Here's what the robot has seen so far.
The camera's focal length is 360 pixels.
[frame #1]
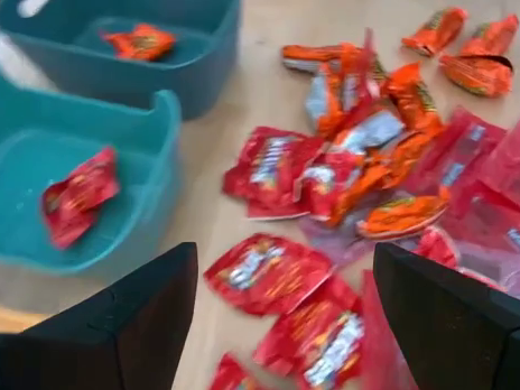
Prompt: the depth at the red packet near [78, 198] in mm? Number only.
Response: 288

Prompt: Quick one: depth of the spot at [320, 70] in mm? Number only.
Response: 349

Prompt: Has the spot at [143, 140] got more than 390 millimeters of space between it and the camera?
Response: no

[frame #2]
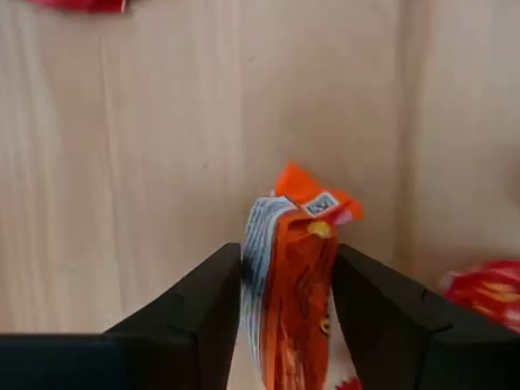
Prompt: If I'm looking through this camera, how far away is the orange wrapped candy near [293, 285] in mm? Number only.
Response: 96

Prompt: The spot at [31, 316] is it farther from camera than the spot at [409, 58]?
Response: yes

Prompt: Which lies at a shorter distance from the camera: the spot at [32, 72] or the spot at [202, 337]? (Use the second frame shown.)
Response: spot at [202, 337]

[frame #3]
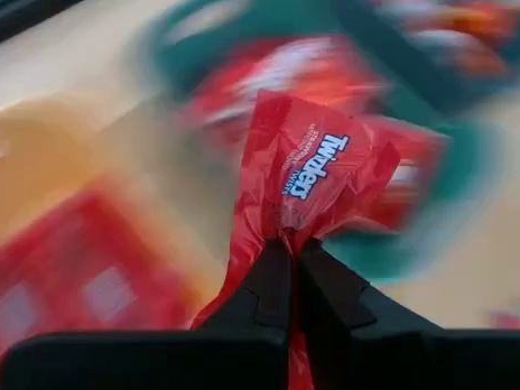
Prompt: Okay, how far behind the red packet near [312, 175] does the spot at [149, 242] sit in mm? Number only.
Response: 128

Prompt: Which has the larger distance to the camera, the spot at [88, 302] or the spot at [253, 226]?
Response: spot at [88, 302]

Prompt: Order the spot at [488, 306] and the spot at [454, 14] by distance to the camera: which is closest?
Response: spot at [488, 306]

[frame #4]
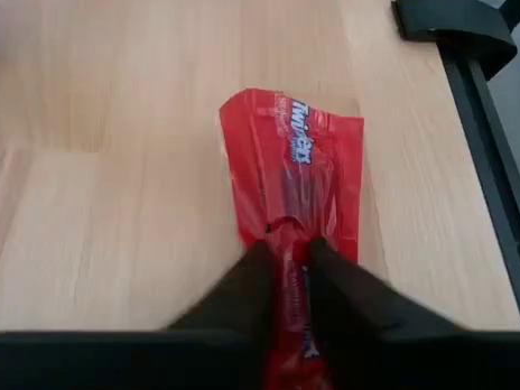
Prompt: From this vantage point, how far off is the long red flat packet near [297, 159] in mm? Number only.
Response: 105

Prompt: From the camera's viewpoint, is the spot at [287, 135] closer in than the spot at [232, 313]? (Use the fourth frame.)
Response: no

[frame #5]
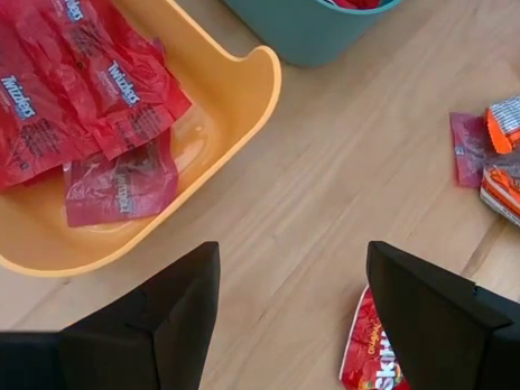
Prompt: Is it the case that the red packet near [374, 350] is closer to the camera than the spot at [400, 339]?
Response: no

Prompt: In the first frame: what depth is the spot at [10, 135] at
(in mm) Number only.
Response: 333

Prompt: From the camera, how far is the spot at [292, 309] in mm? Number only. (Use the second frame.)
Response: 96

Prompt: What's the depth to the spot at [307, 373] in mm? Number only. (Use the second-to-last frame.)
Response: 89

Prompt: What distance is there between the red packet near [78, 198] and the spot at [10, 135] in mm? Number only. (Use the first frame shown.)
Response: 113

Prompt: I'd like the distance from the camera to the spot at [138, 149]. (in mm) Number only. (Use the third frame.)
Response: 273

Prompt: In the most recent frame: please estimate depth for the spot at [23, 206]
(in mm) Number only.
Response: 188

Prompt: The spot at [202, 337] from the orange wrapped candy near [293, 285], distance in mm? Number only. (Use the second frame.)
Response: 39

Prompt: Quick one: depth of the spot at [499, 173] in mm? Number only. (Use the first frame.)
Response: 305

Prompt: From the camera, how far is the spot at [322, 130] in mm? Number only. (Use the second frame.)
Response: 113

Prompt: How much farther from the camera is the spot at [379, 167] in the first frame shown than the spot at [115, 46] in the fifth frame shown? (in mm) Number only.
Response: 86

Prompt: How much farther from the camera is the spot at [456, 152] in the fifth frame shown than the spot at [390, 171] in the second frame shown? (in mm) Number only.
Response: 165

